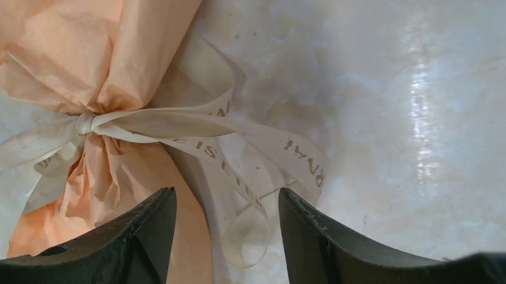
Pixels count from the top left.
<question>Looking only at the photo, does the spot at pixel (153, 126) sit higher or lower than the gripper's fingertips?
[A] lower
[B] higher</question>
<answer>B</answer>
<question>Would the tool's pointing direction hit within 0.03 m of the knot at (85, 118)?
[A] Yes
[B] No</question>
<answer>B</answer>
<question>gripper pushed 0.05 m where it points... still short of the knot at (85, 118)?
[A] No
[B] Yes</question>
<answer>A</answer>
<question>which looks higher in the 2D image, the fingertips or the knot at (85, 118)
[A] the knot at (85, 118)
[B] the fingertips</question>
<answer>A</answer>
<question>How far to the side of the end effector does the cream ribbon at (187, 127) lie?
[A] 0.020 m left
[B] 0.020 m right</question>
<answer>A</answer>
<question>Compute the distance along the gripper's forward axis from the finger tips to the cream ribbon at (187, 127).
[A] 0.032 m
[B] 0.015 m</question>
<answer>A</answer>
